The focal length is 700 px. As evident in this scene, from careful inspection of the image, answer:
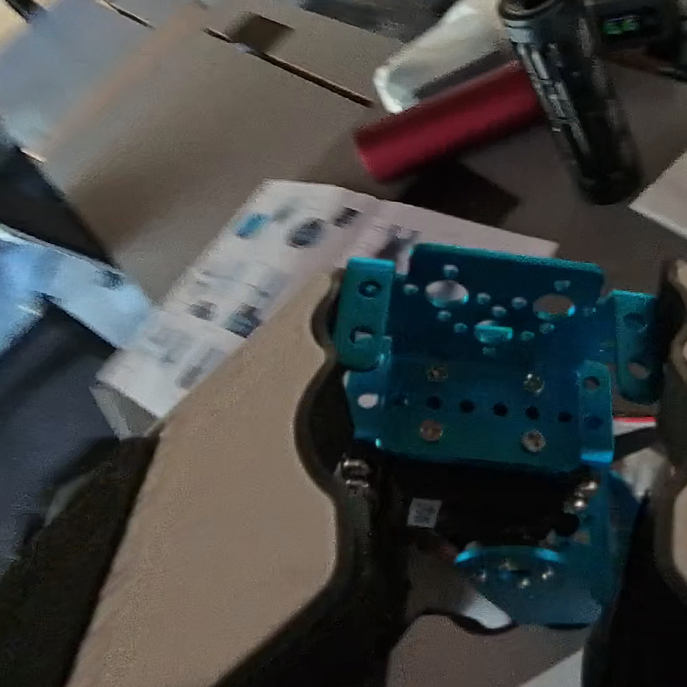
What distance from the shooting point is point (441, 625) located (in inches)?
8.53

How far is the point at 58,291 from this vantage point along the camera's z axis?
10.908 feet

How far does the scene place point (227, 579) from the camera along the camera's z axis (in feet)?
0.251

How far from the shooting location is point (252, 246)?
0.796m

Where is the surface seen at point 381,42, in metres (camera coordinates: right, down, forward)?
(0.104, -0.674, 1.594)

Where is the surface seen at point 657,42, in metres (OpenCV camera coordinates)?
(0.297, -0.285, 0.610)

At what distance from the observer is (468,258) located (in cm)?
12.9

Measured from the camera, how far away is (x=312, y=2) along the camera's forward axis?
3.681m

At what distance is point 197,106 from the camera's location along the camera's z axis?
6.239ft

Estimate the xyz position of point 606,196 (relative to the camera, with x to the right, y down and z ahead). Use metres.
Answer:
(0.219, -0.122, 0.545)

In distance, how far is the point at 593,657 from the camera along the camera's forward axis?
169 mm

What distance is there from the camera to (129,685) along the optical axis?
6.9cm
